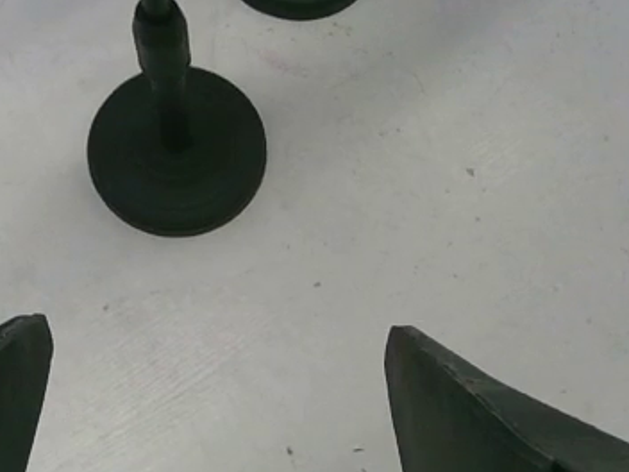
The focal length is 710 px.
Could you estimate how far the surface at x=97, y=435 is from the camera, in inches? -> 15.0
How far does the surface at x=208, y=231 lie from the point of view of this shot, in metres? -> 0.423
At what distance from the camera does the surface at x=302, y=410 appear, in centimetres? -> 40.1
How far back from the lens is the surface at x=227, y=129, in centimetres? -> 43.2
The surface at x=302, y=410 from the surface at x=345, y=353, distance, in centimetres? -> 4.2
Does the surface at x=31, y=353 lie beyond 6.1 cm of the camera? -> yes
